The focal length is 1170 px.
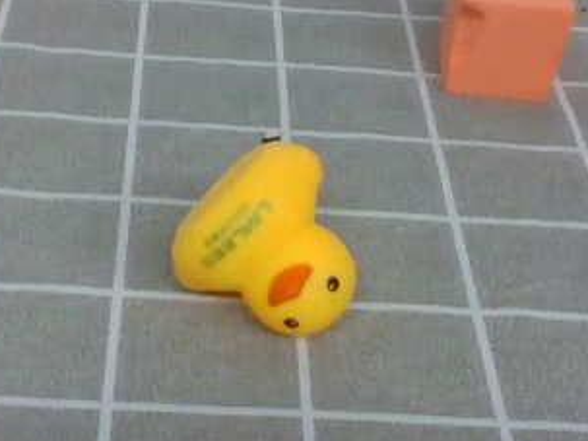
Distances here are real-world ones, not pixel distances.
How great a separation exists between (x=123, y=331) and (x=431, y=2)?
0.219 m

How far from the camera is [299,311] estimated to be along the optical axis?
300 millimetres

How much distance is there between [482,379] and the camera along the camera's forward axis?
30.9 cm

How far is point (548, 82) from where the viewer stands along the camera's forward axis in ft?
1.351

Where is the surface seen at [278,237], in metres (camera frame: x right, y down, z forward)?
(-0.004, 0.004, 0.299)

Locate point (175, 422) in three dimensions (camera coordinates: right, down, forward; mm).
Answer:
(-29, 49, 283)

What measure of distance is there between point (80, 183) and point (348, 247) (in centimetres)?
8.2

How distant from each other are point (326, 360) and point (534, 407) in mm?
54

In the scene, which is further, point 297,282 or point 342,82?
point 342,82

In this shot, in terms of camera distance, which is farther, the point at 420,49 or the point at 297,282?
the point at 420,49

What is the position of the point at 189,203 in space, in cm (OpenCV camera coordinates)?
(-3.1, -0.5, 34.8)

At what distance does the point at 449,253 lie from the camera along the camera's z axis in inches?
13.67

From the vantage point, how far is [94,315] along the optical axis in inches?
12.08

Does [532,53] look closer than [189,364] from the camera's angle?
No

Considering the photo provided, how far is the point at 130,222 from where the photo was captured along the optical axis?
13.30 inches

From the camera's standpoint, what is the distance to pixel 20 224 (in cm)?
33.0

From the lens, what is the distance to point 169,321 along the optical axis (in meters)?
0.310

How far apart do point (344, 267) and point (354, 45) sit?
5.79 inches

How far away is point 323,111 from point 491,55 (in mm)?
60

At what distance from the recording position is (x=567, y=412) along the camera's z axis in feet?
0.999

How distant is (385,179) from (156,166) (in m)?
0.072
